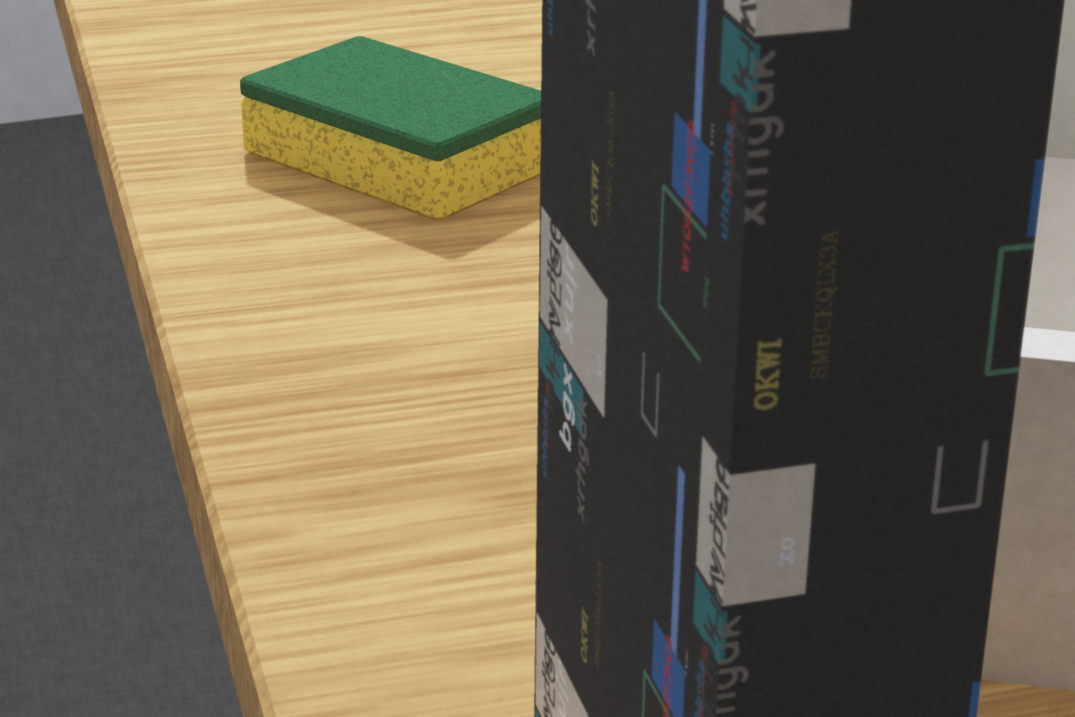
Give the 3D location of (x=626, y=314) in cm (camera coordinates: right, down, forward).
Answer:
(1.3, -0.7, 33.4)

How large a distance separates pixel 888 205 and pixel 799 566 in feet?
0.176

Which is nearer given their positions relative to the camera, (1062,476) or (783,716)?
(783,716)

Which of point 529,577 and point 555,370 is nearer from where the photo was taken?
point 555,370

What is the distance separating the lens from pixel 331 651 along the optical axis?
1.534 ft

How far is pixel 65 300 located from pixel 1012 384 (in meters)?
2.333

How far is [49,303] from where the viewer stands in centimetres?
254.6

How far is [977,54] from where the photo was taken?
278 millimetres

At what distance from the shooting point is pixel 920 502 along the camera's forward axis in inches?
12.08

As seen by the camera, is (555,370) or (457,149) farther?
(457,149)

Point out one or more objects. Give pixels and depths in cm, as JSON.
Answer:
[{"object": "sponge", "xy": [395, 125], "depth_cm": 66.4}]

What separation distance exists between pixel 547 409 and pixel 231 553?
13.9 cm

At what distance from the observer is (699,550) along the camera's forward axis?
313mm

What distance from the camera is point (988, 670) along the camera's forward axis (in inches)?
18.10

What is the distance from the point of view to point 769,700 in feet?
1.035

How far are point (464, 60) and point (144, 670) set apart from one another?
4.012ft

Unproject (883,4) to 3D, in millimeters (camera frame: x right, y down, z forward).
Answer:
(42, -43, 271)

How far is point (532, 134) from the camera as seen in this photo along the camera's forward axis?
2.246 ft
